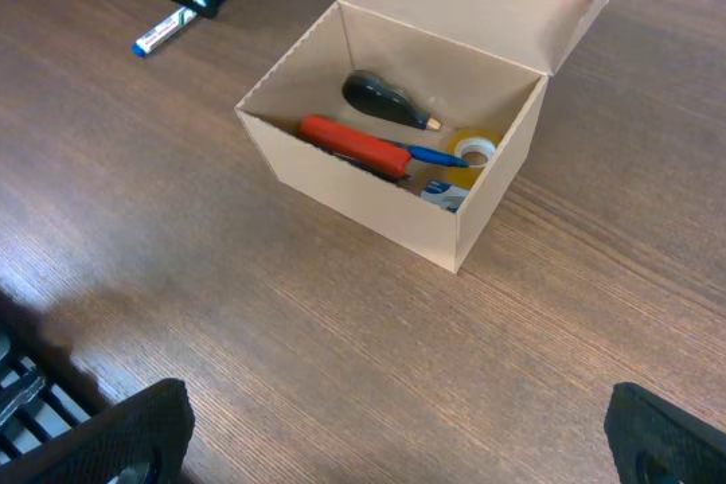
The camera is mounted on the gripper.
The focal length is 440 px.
(1) For the tan flap lid at pixel (x=529, y=31) to come early in a sideways sweep across the picture, which side should the sweep start on, right or left?
Solution: right
(2) Sorting the image centre and the tan flap lid at pixel (x=529, y=31) by x descending, which comes first, the centre or the object?
Solution: the object
(3) Using the usual image convention with the origin at the top-left corner, which has a greater row index: the tan flap lid at pixel (x=529, y=31) or the blue pen at pixel (x=433, y=156)?
Solution: the blue pen
(4) In a Cartesian frame with y pointing up over the image, would subtracting the y of the tan flap lid at pixel (x=529, y=31) from the y of the blue pen at pixel (x=433, y=156) give a negative or positive number?
Solution: negative
